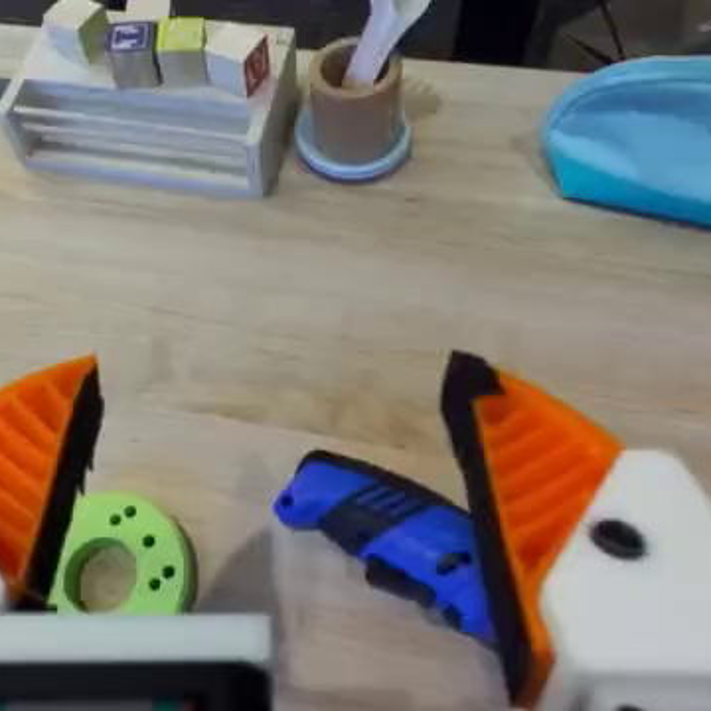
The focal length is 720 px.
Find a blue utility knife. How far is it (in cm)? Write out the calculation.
Position in the image: (394, 534)
Edges: (377, 588), (428, 490)
Span in pixels = √((428 - 377)² + (588 - 490)²) = 110 px
Physical span ≈ 5.5 cm
Depth = focal length · physical span / span in pixels = 720 · 5.5 / 110 = 36.0 cm
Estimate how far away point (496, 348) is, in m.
0.427
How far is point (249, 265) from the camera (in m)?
0.469
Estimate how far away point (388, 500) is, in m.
0.351
